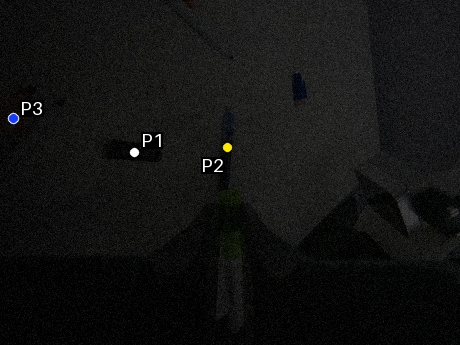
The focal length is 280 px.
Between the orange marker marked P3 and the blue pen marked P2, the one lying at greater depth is the blue pen.
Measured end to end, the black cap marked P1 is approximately 4 cm.
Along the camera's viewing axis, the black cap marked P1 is 21 cm out.
